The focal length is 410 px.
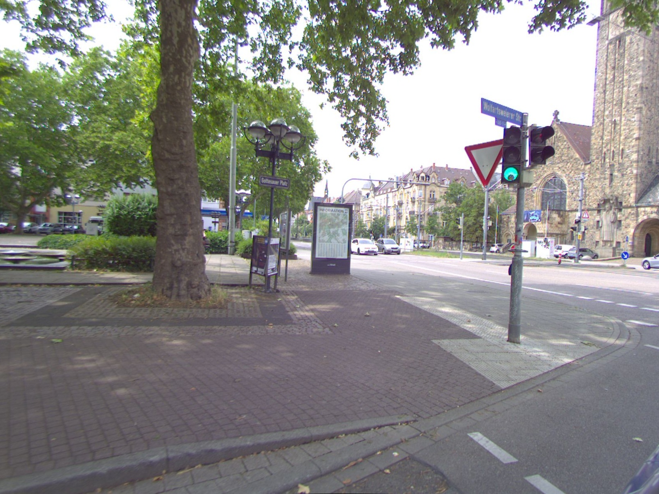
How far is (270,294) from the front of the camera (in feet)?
30.5

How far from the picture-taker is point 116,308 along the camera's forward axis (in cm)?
700

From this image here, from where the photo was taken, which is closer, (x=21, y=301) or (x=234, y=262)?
(x=21, y=301)

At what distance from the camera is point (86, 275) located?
10.4 meters

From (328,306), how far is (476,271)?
14167 millimetres

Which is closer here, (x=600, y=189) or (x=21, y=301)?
(x=21, y=301)

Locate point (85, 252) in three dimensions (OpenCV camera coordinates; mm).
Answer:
(-6707, 159, 11505)

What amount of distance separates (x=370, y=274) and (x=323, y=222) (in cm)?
245

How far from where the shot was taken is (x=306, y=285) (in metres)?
10.8

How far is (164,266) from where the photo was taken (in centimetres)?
779

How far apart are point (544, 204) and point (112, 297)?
2771 inches

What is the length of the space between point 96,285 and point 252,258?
3414mm

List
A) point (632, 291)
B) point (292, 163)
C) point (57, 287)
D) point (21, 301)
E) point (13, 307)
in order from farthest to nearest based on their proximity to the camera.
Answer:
point (292, 163) > point (632, 291) > point (57, 287) > point (21, 301) > point (13, 307)

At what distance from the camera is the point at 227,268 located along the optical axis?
543 inches

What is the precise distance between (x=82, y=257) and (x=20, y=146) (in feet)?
121

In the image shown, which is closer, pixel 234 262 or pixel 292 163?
pixel 234 262

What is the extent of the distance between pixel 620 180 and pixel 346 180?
142 ft

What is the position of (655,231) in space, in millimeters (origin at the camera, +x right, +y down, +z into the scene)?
(41923, -1927, 51191)

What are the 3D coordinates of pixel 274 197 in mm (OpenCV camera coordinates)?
(-5903, -5184, 44503)

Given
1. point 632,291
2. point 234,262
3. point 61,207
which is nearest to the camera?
point 632,291

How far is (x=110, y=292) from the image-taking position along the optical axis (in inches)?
333

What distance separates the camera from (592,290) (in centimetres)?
1333

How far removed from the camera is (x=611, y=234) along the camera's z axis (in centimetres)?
5248
